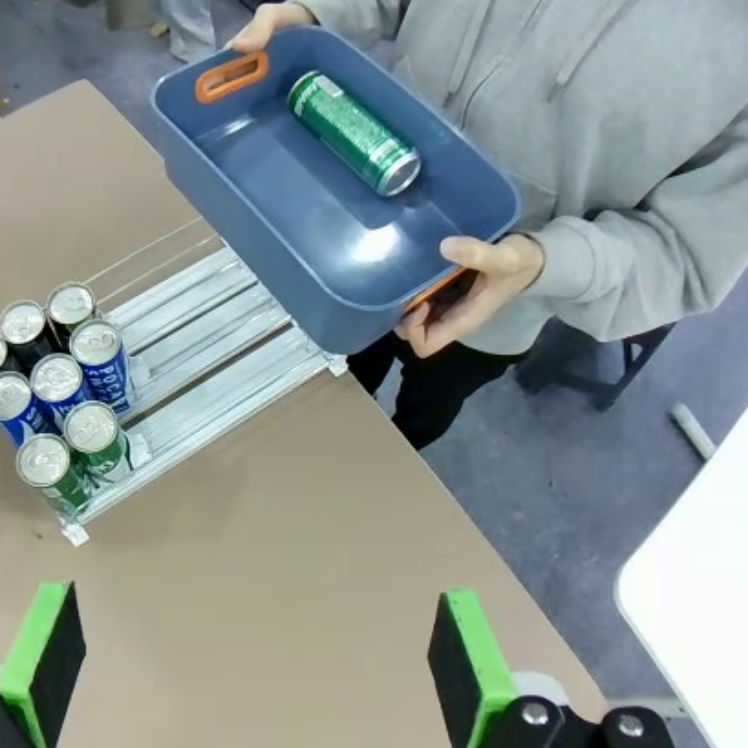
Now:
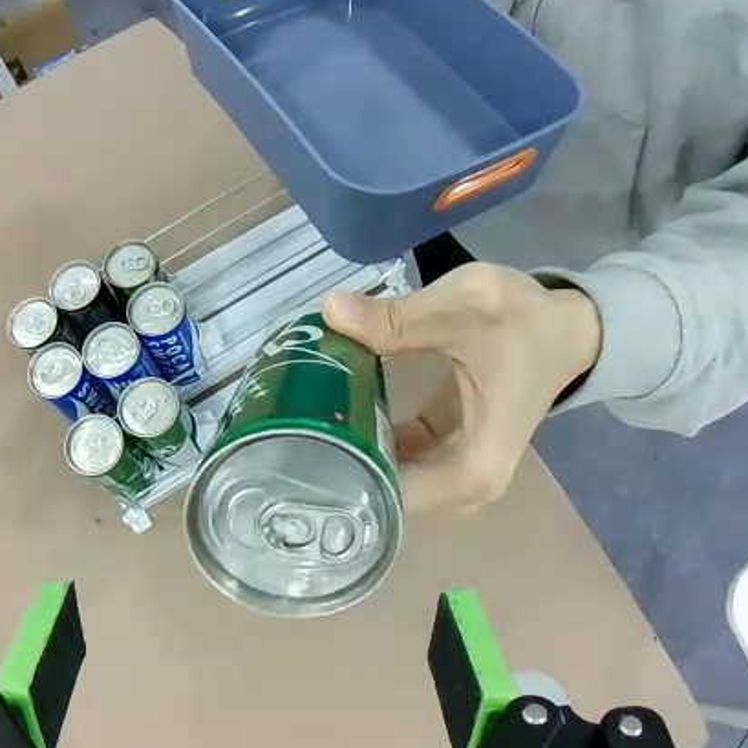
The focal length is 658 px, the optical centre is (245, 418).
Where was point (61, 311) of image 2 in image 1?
[9, 345]
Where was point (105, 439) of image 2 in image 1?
[53, 455]
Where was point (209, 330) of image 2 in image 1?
[139, 363]
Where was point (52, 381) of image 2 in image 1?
[4, 405]
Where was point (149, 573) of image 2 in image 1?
[87, 582]
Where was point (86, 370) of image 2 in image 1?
[35, 395]
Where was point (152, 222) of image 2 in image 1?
[83, 268]
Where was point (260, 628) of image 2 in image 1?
[190, 627]
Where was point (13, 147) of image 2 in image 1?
out of view
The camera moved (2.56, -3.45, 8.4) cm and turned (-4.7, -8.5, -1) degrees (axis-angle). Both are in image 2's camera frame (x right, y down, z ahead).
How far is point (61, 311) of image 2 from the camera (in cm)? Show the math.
Match in image 1: (9, 345)
Lens distortion: too large to triangulate
Depth: about 59.5 cm
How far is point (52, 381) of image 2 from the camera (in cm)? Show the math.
Match in image 1: (4, 405)
Lens distortion: too large to triangulate
Depth: about 55.1 cm
